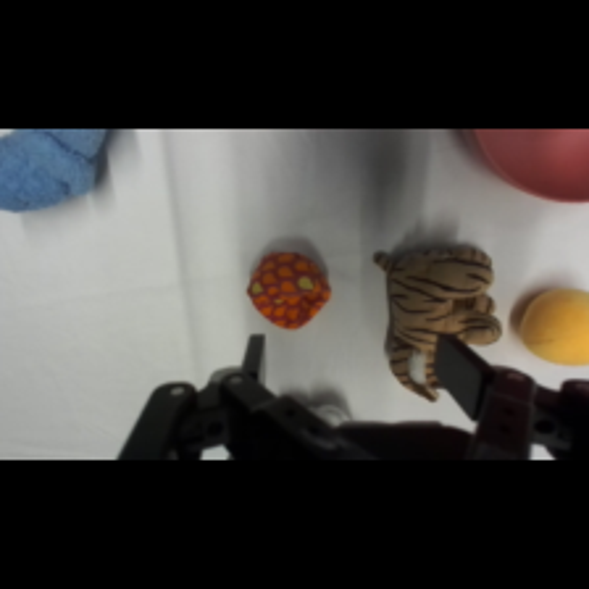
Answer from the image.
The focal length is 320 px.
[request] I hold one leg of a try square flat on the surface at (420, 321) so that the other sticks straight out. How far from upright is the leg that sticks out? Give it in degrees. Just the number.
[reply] 31
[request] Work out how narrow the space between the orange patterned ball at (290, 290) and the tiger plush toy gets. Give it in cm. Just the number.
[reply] 4.5
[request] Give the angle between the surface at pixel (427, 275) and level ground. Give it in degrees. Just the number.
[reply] 52
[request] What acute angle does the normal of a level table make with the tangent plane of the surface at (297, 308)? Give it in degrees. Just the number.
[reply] 68
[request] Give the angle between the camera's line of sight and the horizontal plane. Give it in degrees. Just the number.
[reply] 72
